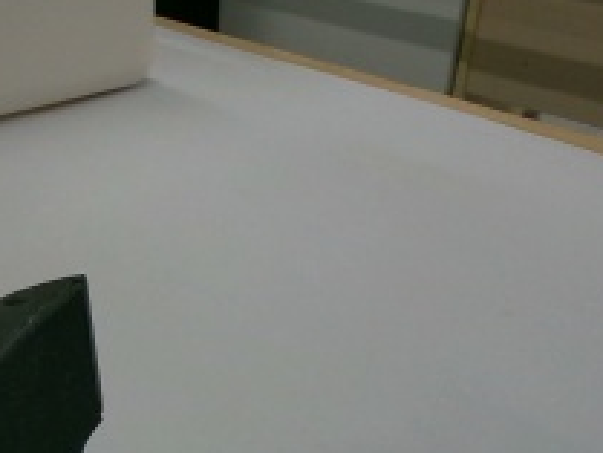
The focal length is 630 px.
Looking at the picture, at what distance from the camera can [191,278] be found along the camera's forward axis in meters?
0.26

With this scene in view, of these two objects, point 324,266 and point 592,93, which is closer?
point 324,266

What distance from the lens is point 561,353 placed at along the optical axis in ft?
0.76

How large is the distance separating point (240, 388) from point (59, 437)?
12.8cm

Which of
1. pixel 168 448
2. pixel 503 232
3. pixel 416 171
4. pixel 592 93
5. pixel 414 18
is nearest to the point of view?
pixel 168 448

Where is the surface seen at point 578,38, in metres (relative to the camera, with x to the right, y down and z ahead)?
(0.611, -0.412, 1.370)

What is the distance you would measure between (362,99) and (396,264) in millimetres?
235

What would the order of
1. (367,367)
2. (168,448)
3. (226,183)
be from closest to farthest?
(168,448) → (367,367) → (226,183)

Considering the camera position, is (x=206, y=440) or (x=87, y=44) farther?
(x=87, y=44)

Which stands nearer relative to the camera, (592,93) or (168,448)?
(168,448)

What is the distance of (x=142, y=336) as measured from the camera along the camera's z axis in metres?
0.23

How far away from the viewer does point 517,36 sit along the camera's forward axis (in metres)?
1.45

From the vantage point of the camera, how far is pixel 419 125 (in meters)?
0.44

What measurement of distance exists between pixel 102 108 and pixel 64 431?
375 millimetres

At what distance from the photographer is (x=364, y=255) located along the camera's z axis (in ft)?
0.94

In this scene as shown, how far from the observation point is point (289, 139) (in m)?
0.41

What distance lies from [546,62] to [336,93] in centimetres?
111.3

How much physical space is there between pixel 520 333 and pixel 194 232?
0.15 meters

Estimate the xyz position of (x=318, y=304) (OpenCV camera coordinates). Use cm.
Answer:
(0.7, 3.2, 25.3)

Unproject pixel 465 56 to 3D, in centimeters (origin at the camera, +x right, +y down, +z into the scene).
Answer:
(40.5, -41.6, 154.2)

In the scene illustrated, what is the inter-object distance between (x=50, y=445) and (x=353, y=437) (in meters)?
0.13

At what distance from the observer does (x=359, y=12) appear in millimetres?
1646

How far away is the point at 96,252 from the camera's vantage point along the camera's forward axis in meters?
0.28
